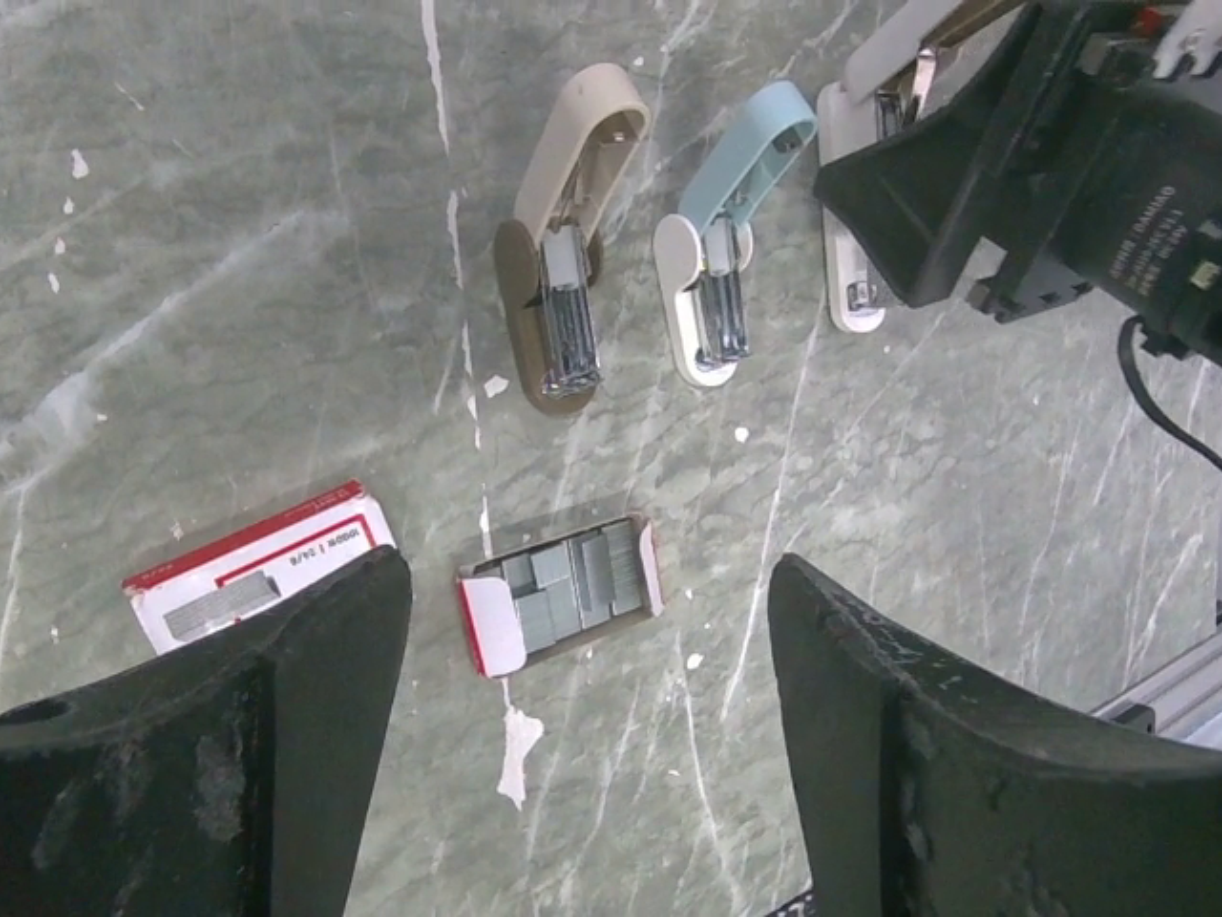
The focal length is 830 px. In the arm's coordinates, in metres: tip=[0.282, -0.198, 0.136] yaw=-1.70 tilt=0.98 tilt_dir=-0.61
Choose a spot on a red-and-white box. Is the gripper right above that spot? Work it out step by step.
Red-and-white box: at (197, 593)
Where the gripper would land: (381, 502)
Offset right in the picture ≈ -0.050 m
Offset up in the picture ≈ -0.022 m
Picture right, in the arm's axes = (cos(yaw), sin(yaw)) = (cos(-1.70), sin(-1.70)) = (-0.129, -0.992)
Picture up, in the arm's axes = (-sin(yaw), cos(yaw)) = (0.992, -0.129)
Move = offset right × picture right + offset up × picture up = -0.050 × (-0.129, -0.992) + (-0.022) × (0.992, -0.129) = (-0.015, 0.052) m
Goal = tip + move = (0.282, -0.198) + (-0.015, 0.052) = (0.267, -0.146) m
Length of the move = √((-0.015)² + 0.052²) = 0.054 m
Lined up (within 0.02 m)? 0.054 ≥ 0.02, so no
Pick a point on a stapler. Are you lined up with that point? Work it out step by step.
Stapler: at (703, 234)
Where the gripper would land: (381, 502)
Offset right in the picture ≈ 0.111 m
Offset up in the picture ≈ 0.091 m
Picture right, in the arm's axes = (cos(yaw), sin(yaw)) = (cos(-1.70), sin(-1.70)) = (-0.129, -0.992)
Picture up, in the arm's axes = (-sin(yaw), cos(yaw)) = (0.992, -0.129)
Move = offset right × picture right + offset up × picture up = 0.111 × (-0.129, -0.992) + 0.091 × (0.992, -0.129) = (0.076, -0.122) m
Goal = tip + move = (0.282, -0.198) + (0.076, -0.122) = (0.358, -0.320) m
Length of the move = √(0.076² + (-0.122)²) = 0.144 m
Lined up (within 0.02 m)? 0.144 ≥ 0.02, so no
